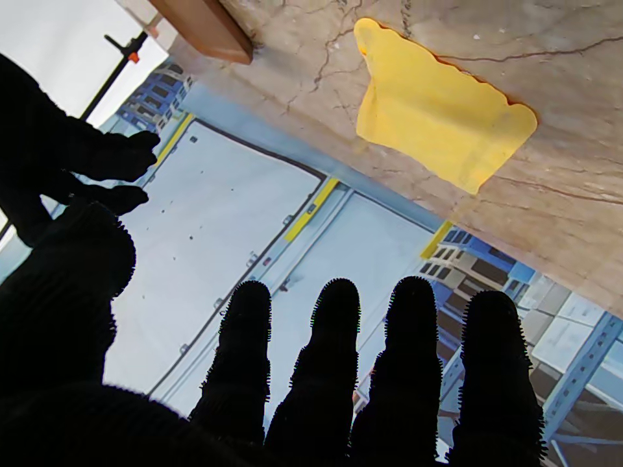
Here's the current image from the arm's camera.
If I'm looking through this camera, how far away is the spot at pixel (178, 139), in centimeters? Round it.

Depth: 91 cm.

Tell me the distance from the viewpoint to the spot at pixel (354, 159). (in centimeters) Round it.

Around 58 cm.

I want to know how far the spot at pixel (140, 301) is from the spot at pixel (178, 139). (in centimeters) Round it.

43 cm

